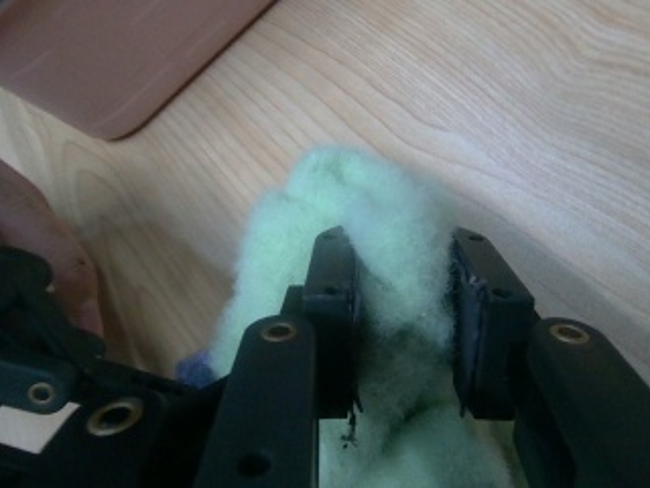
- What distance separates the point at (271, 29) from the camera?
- ~21.5 cm
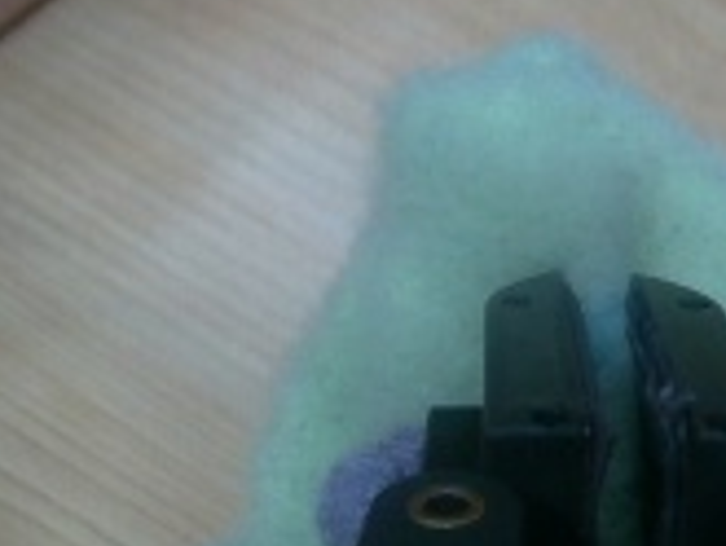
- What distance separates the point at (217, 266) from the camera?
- ~20.7 cm
